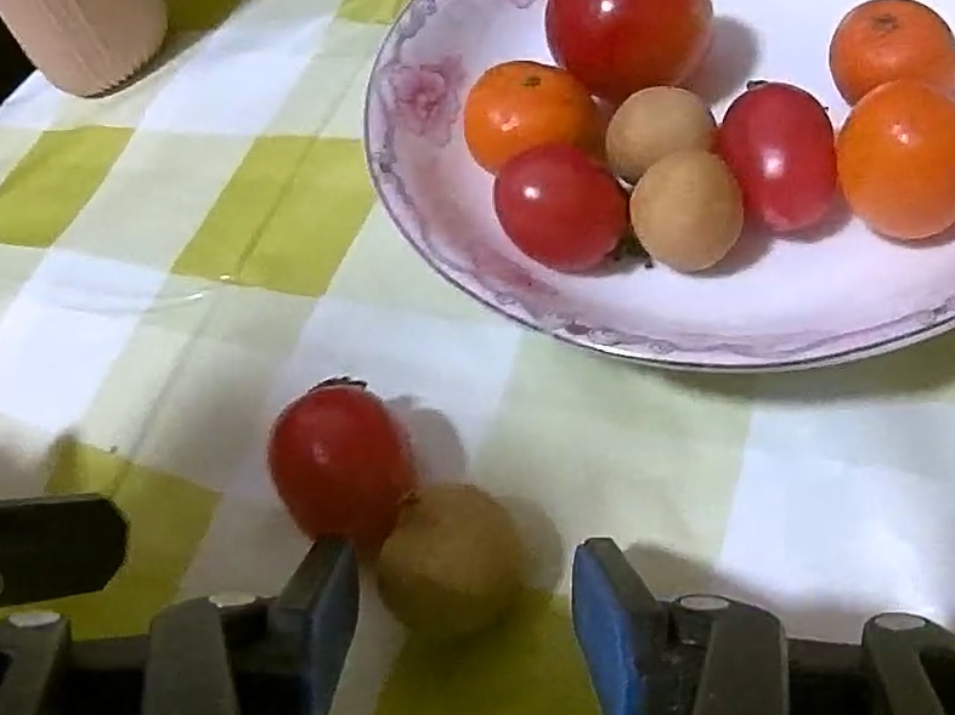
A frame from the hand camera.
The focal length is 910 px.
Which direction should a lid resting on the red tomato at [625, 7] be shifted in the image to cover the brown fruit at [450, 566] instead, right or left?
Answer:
left
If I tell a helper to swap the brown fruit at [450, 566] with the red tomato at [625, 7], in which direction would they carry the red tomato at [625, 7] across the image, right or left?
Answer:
left
